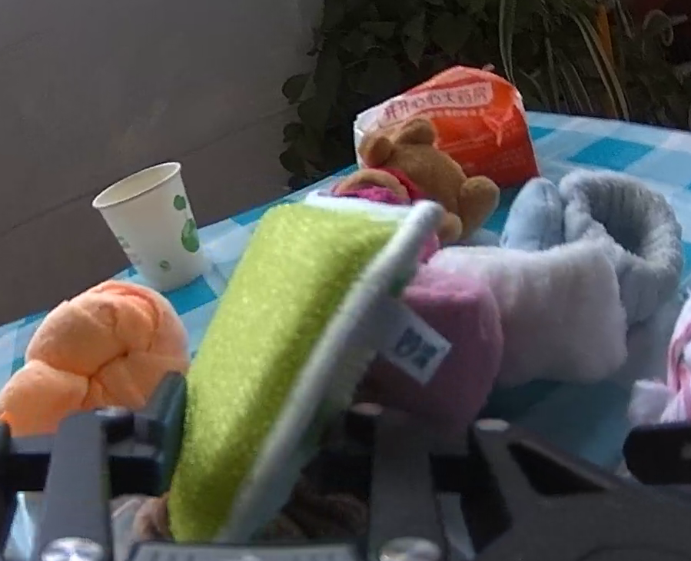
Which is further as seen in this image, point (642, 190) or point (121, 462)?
point (642, 190)

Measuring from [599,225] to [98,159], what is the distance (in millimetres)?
840

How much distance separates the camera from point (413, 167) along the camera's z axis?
32.1 centimetres

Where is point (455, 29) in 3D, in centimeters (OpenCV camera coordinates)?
(16.0, -33.5, 72.0)

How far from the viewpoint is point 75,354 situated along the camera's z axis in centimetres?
23.7

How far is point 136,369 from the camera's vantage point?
24.6 centimetres

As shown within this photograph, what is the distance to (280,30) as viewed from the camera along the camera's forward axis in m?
0.900

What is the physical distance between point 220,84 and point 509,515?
92.6cm

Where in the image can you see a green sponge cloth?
[285,351]

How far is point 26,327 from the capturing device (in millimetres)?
419

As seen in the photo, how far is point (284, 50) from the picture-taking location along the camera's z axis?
914 millimetres

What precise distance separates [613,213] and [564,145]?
0.216 meters

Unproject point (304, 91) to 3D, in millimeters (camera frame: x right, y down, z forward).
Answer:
(-61, -311, 911)

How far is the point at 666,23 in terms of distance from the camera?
0.815 meters

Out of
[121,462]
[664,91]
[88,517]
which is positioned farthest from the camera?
[664,91]

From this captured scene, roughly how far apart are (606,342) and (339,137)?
2.446 ft

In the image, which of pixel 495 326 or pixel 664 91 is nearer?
pixel 495 326

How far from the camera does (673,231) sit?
0.218m
